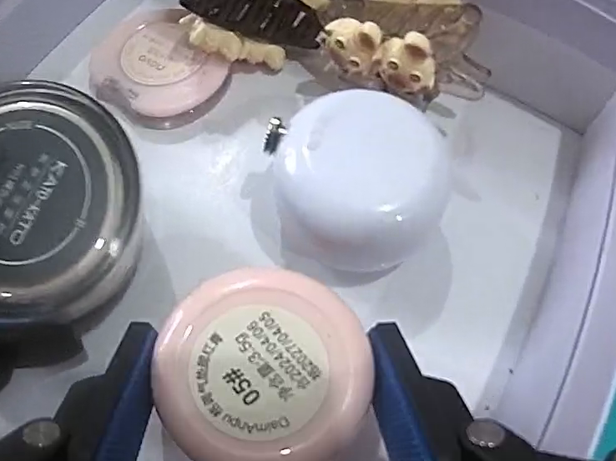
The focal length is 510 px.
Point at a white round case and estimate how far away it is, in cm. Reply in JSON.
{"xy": [362, 178], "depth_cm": 12.6}
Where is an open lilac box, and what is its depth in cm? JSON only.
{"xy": [613, 166], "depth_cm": 12.6}
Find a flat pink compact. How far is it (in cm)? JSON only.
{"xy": [159, 70], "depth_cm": 17.5}
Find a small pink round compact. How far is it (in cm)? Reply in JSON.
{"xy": [262, 387], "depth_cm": 9.6}
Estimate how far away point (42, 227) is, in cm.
11.8
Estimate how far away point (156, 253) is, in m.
0.155
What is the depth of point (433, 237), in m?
0.152
